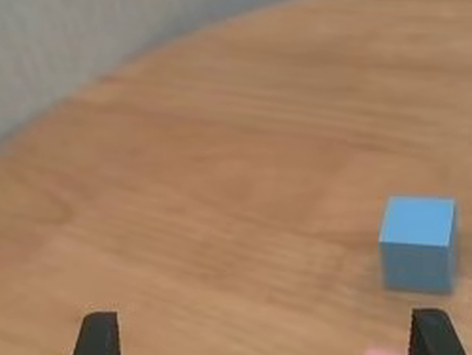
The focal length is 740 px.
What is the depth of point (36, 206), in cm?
45.3
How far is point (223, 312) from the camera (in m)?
0.346
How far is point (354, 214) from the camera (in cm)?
38.0
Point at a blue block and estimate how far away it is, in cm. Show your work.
Position in the image: (418, 238)
Endpoints: (418, 197), (418, 291)
Size in the image = 291 - 197 = 94 px
Actual size ≈ 4.1 cm
Distance from the camera = focal length · actual size / size in the image = 740 · 4.1 / 94 = 32.3 cm
